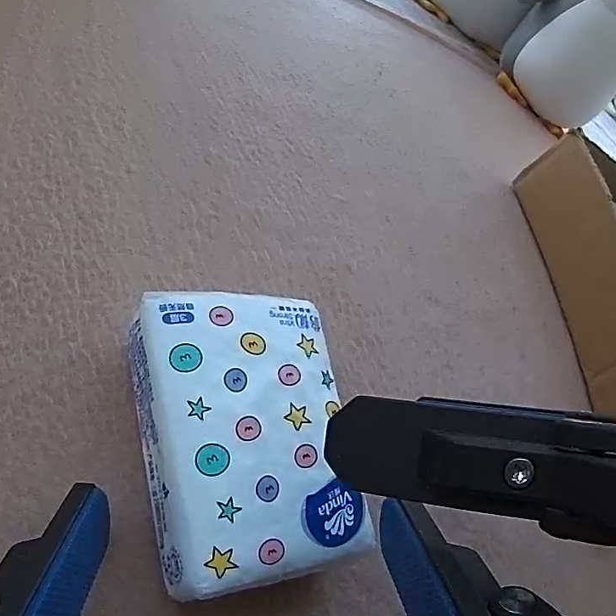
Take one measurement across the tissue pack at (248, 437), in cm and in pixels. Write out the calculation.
Physical span ≈ 7.5 cm
Edges: (224, 291), (273, 584)
Span in pixels = √((273 - 224)² + (584 - 291)²) = 297 px
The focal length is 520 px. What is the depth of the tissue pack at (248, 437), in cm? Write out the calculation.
Depth = focal length · physical span / span in pixels = 520 · 7.5 / 297 = 13.1 cm
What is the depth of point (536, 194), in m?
0.298
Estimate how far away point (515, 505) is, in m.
0.078
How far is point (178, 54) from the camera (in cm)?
22.1
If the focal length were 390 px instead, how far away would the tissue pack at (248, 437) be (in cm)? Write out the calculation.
Depth = focal length · physical span / span in pixels = 390 · 7.5 / 297 = 9.8 cm
